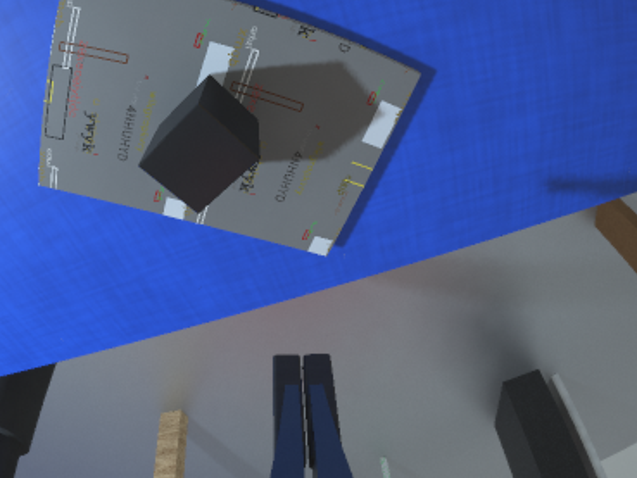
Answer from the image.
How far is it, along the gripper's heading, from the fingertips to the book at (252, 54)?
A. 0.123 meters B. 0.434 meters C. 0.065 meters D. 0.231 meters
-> A. 0.123 meters
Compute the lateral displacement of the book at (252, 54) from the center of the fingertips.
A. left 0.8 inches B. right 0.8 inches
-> A. left 0.8 inches
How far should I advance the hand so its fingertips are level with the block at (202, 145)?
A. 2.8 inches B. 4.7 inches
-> A. 2.8 inches
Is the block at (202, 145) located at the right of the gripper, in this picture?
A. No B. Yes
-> A. No
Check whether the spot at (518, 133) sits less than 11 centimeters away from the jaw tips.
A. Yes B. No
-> B. No
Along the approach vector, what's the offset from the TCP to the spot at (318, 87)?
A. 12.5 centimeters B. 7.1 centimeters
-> A. 12.5 centimeters
